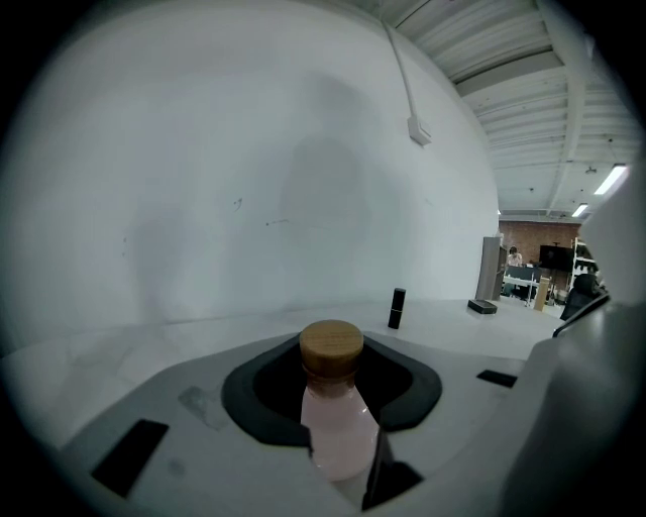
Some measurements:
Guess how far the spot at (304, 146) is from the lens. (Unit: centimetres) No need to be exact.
around 28 cm
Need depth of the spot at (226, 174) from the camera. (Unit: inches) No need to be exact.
around 9 in
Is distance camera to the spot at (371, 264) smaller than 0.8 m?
yes
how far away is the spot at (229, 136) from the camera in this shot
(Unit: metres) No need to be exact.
around 0.22 m
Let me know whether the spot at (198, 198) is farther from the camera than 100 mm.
yes
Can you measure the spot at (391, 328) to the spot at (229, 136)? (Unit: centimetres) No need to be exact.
around 47 cm
